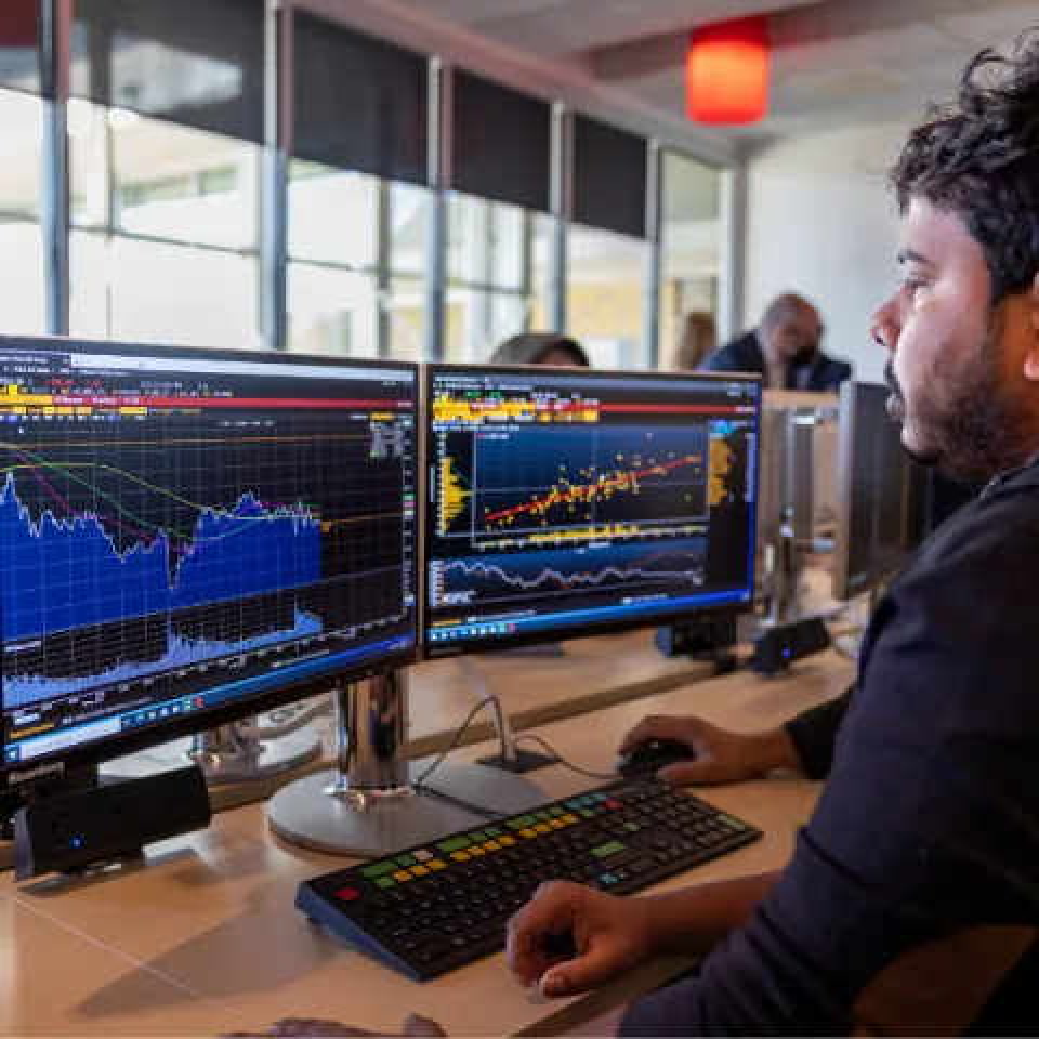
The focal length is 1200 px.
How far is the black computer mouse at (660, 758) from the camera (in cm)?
149.4
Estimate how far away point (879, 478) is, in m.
2.072
